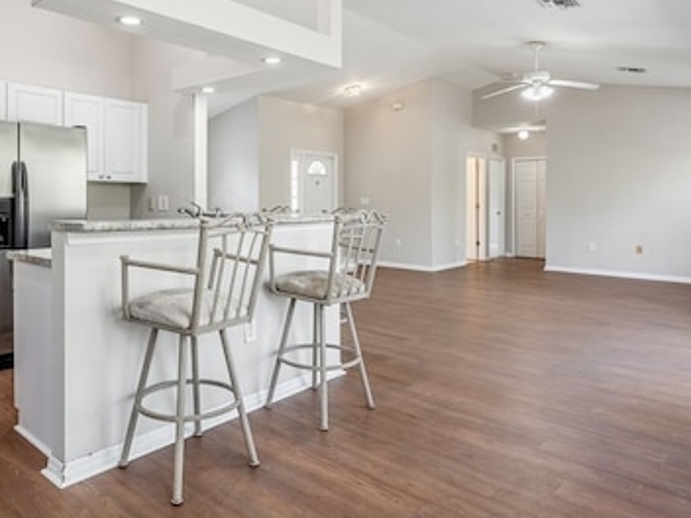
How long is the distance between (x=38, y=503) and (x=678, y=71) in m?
7.21

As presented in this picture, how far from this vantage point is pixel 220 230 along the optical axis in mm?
2152

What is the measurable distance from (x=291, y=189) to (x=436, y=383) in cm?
512

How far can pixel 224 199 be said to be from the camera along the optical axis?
8035 mm

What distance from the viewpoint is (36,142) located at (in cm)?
359

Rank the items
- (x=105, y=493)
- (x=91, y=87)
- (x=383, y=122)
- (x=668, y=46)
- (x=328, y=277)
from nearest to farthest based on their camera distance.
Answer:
1. (x=105, y=493)
2. (x=328, y=277)
3. (x=91, y=87)
4. (x=668, y=46)
5. (x=383, y=122)

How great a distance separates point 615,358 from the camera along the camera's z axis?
4.47m

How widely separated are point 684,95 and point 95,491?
847 cm

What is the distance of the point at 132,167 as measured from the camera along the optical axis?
15.7 ft

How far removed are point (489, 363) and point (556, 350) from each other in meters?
0.72

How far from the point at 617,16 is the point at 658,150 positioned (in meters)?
4.24

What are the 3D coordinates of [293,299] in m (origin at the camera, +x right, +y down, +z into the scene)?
(-0.30, 0.21, 3.10)

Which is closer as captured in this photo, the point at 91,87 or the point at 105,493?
the point at 105,493

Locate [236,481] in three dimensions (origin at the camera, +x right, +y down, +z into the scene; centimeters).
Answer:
(-46, 89, 234)

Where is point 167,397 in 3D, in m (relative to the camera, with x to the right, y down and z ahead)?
(-0.86, 0.66, 2.68)

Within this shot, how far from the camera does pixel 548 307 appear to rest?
6295 millimetres

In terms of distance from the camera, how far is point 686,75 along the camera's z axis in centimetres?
680

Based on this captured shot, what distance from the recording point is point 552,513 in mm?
2317

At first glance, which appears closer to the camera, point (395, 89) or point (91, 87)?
point (91, 87)

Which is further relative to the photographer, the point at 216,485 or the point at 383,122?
the point at 383,122

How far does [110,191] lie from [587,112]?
6.91m

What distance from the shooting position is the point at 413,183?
8852 millimetres

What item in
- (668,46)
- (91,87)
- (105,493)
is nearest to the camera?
(105,493)
